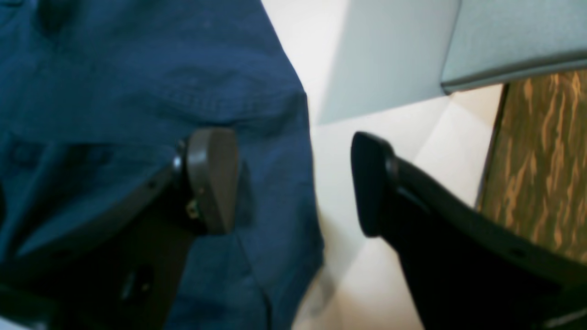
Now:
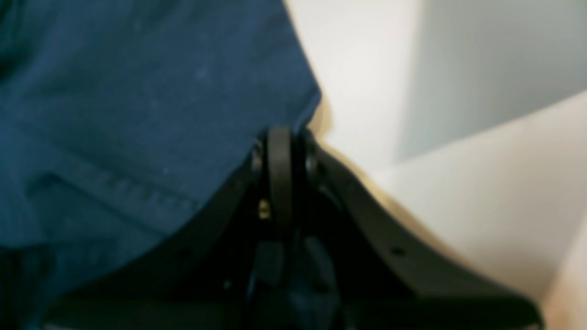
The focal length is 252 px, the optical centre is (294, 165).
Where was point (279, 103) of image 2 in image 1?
[261, 81]
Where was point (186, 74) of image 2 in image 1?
[208, 54]
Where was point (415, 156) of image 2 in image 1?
[331, 124]
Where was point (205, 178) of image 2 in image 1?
[214, 118]
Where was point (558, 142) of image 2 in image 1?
[401, 127]
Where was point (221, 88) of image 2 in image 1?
[228, 66]
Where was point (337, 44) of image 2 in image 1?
[297, 53]
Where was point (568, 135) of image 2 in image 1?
[406, 124]
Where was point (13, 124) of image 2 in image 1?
[85, 64]
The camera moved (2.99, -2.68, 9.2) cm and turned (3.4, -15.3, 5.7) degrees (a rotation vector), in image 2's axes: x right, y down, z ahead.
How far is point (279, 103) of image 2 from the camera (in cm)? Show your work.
In image 1: (261, 81)
Lens distortion: small
Corrected for the turn = (261, 81) rotated by (-3.4, 15.3, -5.7) degrees = (321, 98)
Disparity in x = 321 - 279 = 42 px
Pixels from centre = 321 - 294 = 27 px
Depth = (focal length · move right - pixels from centre · move ahead) / disparity = (252 · 2.99 - 27 · 9.2) / 42 = (753.48 - 248.4) / 42 = 505.08 / 42 = 12.0 cm
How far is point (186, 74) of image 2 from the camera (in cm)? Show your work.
In image 1: (208, 54)
Lens distortion: small
Corrected for the turn = (208, 54) rotated by (-3.4, 15.3, -5.7) degrees = (270, 82)
Disparity in x = 270 - 186 = 84 px
Pixels from centre = 270 - 294 = -24 px
Depth = (focal length · move right - pixels from centre · move ahead) / disparity = (252 · 2.99 - (-24) · 9.2) / 84 = (753.48 - (-220.8)) / 84 = 974.28 / 84 = 11.6 cm
